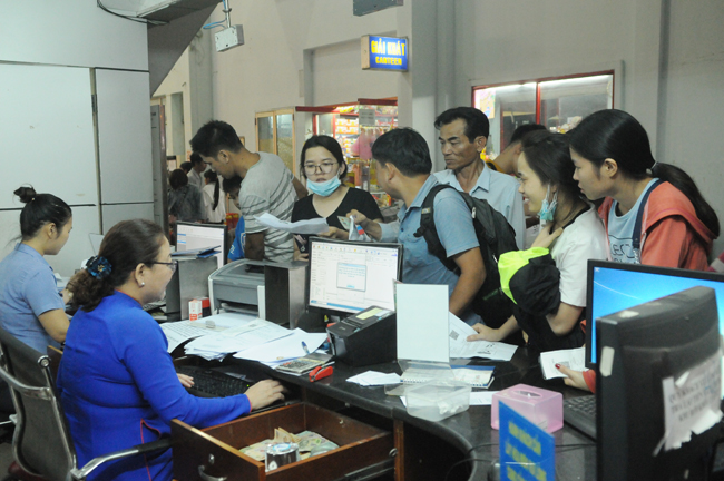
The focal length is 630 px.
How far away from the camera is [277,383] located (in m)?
2.12

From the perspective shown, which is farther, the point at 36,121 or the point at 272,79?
the point at 272,79

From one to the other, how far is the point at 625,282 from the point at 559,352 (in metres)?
0.37

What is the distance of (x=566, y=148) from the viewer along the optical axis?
208 cm

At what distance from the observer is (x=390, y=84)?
802 centimetres

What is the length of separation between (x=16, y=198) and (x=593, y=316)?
13.2 ft

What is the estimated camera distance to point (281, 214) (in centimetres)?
380

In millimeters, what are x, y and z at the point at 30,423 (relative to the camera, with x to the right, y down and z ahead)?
(-1057, 585, 2006)

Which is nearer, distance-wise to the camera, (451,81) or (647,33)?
(647,33)

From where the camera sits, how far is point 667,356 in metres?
0.87

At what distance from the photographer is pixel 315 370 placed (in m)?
2.06

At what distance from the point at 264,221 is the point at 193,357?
25.0 inches

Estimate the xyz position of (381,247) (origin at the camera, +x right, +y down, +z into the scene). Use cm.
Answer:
(8, 3, 244)

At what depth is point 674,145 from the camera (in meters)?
4.73

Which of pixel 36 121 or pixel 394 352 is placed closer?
pixel 394 352

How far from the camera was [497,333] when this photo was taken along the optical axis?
2355 millimetres

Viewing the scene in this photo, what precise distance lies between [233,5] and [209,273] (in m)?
8.60

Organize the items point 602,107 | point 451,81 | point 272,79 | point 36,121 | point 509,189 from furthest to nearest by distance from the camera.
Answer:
point 272,79 → point 451,81 → point 602,107 → point 36,121 → point 509,189

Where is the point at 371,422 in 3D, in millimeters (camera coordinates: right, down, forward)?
(34, 656, 2264)

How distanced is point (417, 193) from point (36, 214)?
182cm

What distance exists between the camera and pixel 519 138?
13.1ft

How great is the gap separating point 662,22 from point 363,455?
435 cm

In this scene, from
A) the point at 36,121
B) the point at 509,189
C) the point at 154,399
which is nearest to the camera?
the point at 154,399
